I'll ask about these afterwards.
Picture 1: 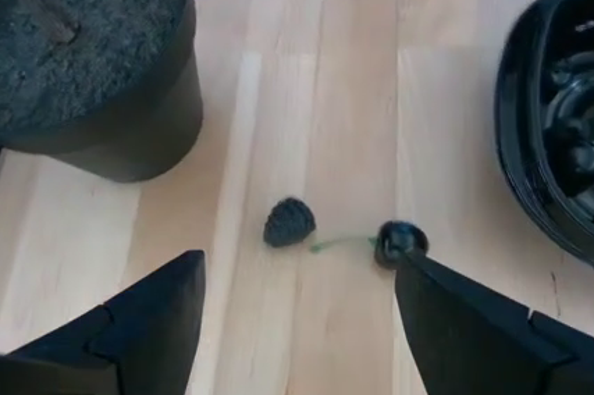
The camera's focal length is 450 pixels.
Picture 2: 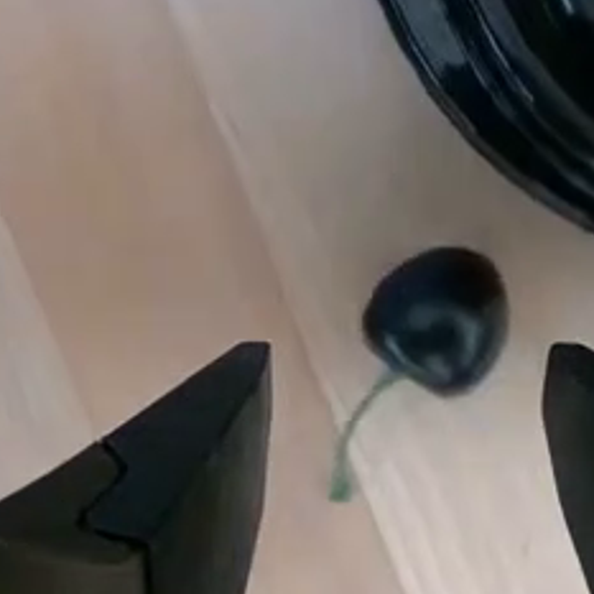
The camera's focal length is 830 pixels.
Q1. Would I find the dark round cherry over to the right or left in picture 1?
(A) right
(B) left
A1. (A)

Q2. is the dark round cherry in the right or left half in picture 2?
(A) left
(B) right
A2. (B)

